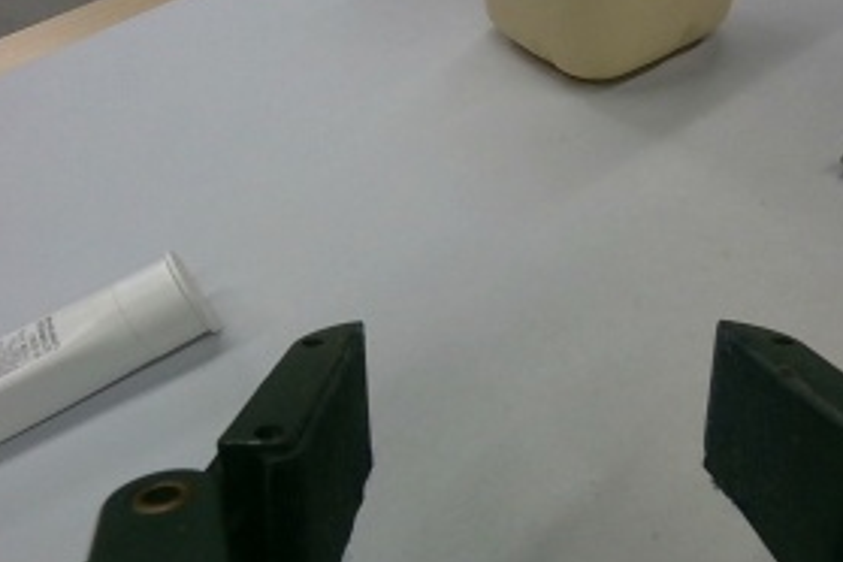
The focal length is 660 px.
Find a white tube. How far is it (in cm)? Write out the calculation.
Position in the image: (28, 370)
Edges: (8, 335), (48, 417)
Size in pixels = √((48 − 8)² + (417 − 335)²) = 91 px
Physical size ≈ 2.4 cm
Distance from the camera = focal length × physical size ÷ size in pixels = 660 × 2.4 ÷ 91 = 17.4 cm
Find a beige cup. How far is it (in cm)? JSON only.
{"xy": [611, 13], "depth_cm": 22.9}
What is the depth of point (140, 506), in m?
0.065
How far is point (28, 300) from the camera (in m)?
0.215
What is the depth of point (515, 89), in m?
0.265
